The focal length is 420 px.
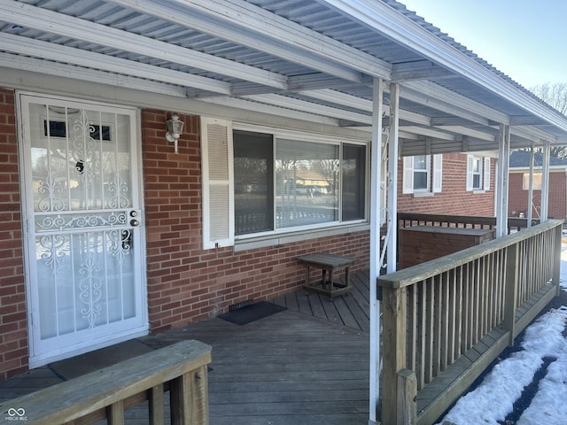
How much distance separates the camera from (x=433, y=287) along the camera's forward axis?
9.41 feet

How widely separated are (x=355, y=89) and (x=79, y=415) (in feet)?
9.58

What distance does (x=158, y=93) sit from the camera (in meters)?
3.75

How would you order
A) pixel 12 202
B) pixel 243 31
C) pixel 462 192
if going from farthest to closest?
1. pixel 462 192
2. pixel 12 202
3. pixel 243 31

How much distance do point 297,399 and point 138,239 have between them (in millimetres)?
2067

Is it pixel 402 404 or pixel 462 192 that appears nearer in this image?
pixel 402 404

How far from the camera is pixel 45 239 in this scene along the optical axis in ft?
11.1

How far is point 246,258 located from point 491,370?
8.94ft

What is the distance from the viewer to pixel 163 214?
4051 millimetres

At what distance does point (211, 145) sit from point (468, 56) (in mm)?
2642

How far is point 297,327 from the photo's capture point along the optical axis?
4.31m

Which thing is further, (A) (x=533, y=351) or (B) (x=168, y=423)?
(A) (x=533, y=351)

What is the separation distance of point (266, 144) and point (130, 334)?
8.75 feet

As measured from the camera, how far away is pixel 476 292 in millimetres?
3506

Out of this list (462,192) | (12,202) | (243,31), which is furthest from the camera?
(462,192)

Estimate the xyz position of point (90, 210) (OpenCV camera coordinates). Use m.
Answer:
(-1.67, -0.02, 3.62)

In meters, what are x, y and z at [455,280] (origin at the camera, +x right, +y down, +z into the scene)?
(1.31, 0.51, 3.16)

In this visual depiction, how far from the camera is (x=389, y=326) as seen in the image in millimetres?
2455

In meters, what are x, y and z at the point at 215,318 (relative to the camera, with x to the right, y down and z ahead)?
(-0.74, 1.16, 4.55)

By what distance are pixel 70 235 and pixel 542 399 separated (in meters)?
3.91

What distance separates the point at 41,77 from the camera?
3113 mm

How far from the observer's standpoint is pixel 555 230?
588cm

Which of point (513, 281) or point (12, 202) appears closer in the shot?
point (12, 202)
